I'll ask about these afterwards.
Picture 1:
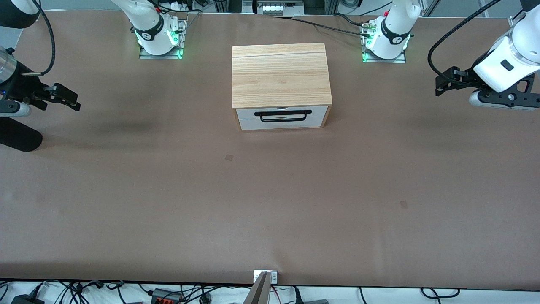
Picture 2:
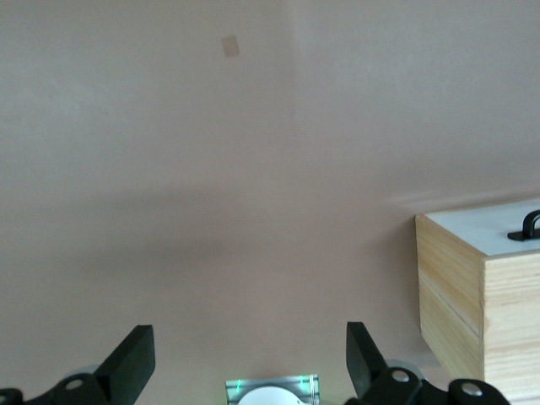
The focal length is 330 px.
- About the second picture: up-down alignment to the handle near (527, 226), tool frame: 13 millimetres up
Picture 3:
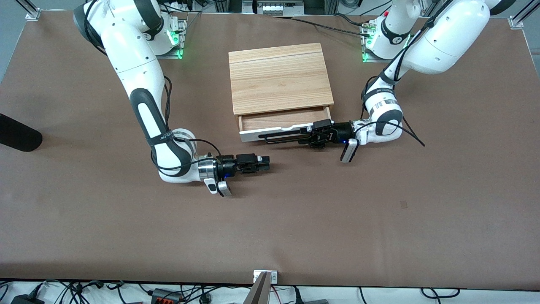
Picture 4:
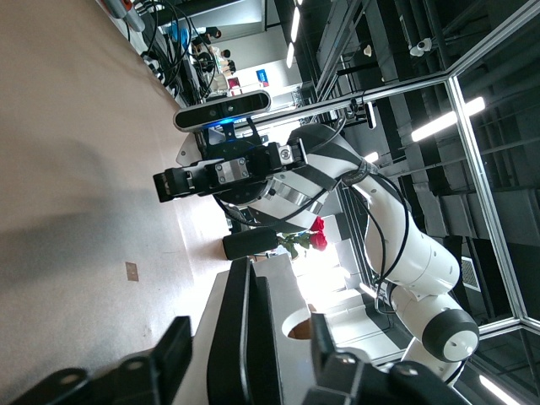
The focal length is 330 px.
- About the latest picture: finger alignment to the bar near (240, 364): 4 millimetres left, 7 millimetres down
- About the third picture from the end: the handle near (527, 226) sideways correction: 343 millimetres right
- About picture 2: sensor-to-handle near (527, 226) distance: 423 millimetres
